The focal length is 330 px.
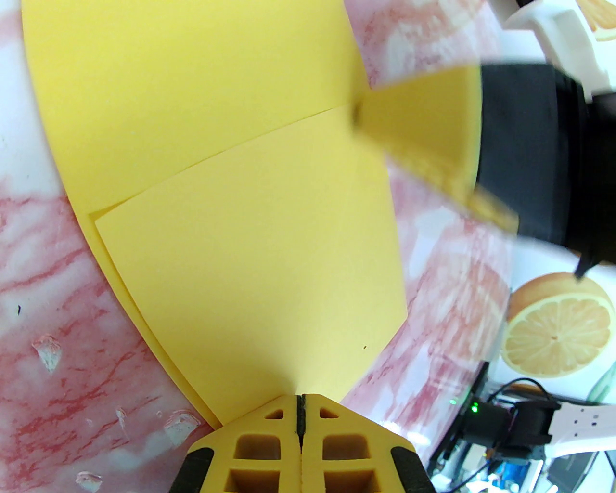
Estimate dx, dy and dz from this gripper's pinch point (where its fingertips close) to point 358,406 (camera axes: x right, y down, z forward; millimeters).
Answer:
(31, 22, 34)

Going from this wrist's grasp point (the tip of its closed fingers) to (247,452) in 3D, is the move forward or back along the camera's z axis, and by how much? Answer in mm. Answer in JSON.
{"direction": "back", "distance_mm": 21}

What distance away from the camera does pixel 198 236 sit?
6.5cm

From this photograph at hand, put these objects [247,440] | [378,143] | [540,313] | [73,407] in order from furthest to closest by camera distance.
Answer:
1. [540,313]
2. [378,143]
3. [247,440]
4. [73,407]

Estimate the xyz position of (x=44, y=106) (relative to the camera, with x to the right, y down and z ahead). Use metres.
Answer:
(-0.043, -0.024, 0.037)

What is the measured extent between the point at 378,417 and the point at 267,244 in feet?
0.388

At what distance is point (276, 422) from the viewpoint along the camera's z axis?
72mm

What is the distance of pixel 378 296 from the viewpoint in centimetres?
12.1

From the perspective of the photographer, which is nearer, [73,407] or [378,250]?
[73,407]

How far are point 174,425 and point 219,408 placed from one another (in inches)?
0.52

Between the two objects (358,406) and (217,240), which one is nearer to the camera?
(217,240)

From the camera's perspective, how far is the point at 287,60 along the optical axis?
74 mm

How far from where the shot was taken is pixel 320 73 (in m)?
0.083

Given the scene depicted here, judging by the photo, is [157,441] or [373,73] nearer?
[157,441]

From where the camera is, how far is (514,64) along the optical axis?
2.53 inches

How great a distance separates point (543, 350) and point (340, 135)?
71.7cm

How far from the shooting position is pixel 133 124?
0.051 meters

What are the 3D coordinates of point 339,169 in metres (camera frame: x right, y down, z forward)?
(0.012, -0.023, 0.094)

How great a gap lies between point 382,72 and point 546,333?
0.682 metres

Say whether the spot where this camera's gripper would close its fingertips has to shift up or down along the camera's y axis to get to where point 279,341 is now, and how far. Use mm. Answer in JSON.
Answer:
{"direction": "up", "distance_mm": 20}

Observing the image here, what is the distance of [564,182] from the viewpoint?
2.86 inches

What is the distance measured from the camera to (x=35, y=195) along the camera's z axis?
0.040 meters

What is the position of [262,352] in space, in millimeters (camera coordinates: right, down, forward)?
(-9, 27, 82)

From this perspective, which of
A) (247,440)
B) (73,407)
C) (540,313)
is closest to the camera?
(73,407)

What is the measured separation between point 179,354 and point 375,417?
0.117 meters

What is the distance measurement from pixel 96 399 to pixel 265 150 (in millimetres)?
68

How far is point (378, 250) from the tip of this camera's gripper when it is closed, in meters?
0.061
